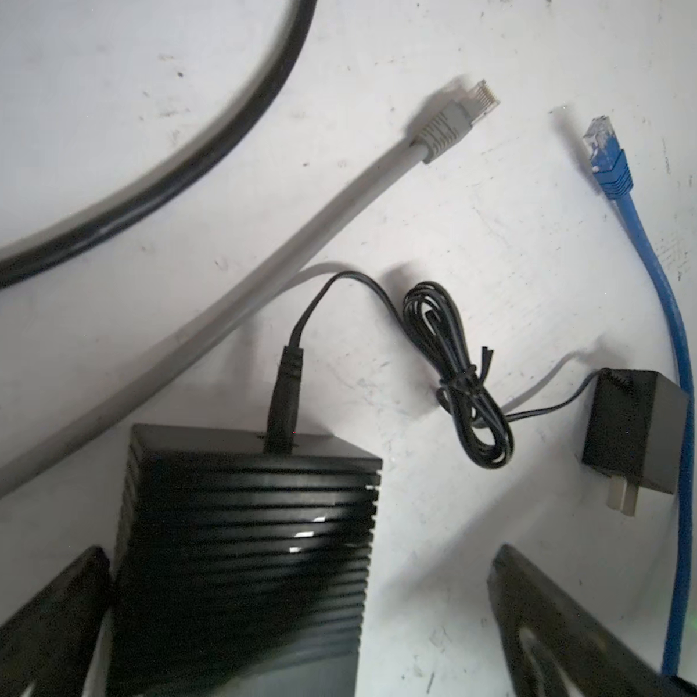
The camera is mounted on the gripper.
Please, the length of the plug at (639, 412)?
7 centimetres
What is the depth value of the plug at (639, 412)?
18 centimetres
